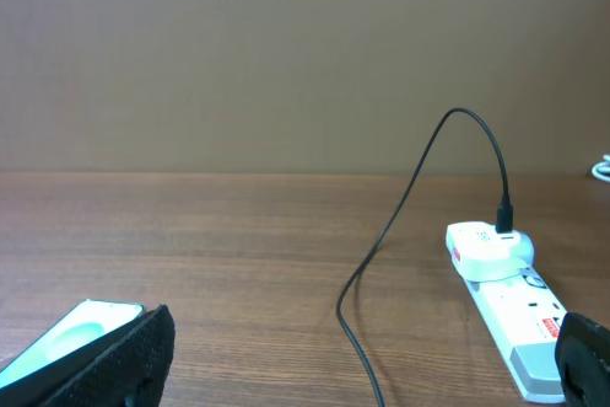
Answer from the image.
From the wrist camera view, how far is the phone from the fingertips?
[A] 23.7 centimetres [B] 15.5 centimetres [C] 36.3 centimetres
[C]
